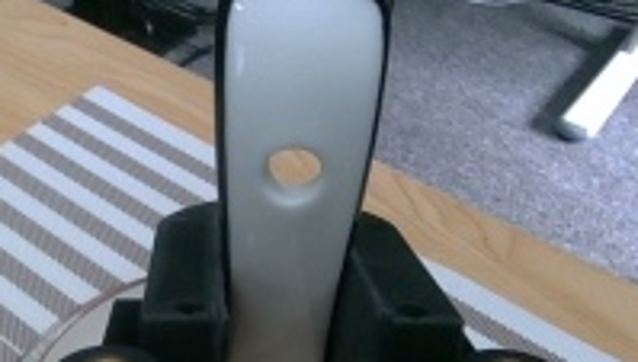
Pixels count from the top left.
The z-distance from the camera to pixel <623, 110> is 158.2 cm.
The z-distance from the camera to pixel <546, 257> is 36.5 cm.
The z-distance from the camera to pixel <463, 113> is 151.7 cm.
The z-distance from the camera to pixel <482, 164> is 139.7 cm.
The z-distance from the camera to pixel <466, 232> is 37.2 cm.
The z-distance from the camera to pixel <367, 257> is 8.9 cm.
